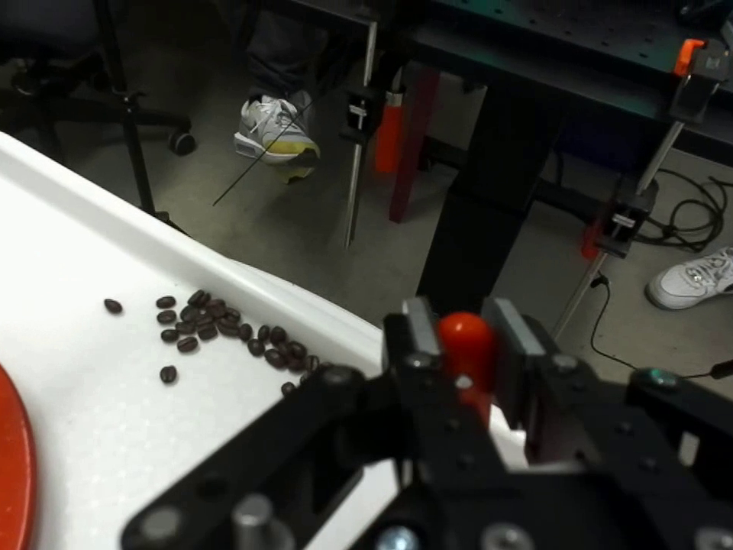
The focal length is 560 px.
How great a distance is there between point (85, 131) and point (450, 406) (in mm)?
1735

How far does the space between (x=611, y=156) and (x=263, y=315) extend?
67.93 inches

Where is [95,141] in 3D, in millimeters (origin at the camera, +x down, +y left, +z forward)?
(-374, 760, 1552)

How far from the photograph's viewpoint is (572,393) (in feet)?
0.39

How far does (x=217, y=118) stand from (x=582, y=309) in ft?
3.86

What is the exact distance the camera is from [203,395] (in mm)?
292

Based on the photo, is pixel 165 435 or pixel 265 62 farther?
pixel 265 62

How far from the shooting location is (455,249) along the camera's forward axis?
2.016 feet

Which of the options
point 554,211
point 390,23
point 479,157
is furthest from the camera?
point 554,211

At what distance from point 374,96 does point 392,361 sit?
0.32 m

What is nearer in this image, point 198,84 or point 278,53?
point 278,53

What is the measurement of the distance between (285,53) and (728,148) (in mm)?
879

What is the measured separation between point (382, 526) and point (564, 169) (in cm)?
189.4

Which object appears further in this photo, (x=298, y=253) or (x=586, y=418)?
(x=298, y=253)

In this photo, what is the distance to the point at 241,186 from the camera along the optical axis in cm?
151.4

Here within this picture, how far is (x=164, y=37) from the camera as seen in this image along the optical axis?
1910mm

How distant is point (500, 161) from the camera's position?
0.53 metres

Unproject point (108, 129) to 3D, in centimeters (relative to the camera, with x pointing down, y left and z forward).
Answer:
(-41.8, 73.9, 158.7)

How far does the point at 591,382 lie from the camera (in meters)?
0.12

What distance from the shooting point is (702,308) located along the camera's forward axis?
1.47 metres

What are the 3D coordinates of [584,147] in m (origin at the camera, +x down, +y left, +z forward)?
(-0.409, -0.694, 1.808)

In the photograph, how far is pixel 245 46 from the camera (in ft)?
3.57

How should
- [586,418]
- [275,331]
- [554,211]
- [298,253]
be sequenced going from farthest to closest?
[554,211], [298,253], [275,331], [586,418]
